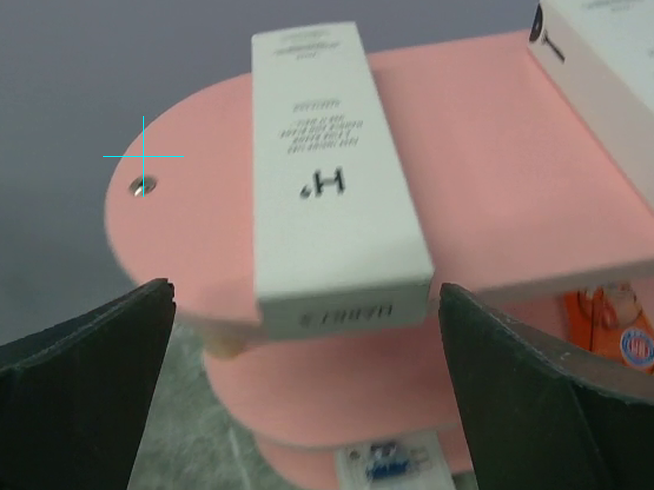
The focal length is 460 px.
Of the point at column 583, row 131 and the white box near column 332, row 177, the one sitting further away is the point at column 583, row 131.
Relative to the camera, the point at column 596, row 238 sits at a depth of 18.4 centimetres.
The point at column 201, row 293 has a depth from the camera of 18.2 centimetres.
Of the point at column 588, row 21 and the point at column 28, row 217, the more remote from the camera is the point at column 28, row 217.
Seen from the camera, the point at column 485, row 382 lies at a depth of 10.7 centimetres.
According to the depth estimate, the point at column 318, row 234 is 15.7 centimetres from the camera.
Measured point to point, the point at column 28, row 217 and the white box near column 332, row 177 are 40.2 centimetres apart.
